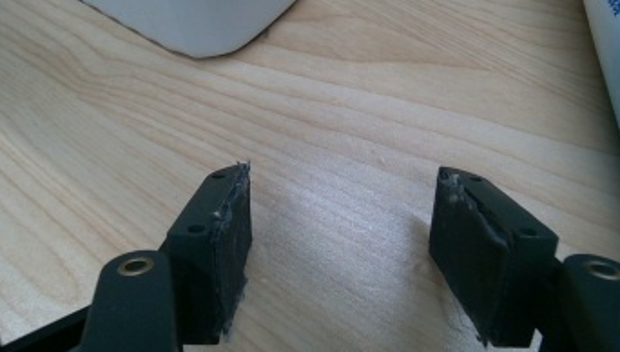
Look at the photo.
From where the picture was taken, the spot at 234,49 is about 14.1 cm away.
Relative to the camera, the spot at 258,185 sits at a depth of 11.9 cm.
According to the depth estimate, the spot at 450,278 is 9.5 cm from the camera.
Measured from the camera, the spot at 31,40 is 15.2 cm away.
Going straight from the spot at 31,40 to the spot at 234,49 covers 8.2 cm.
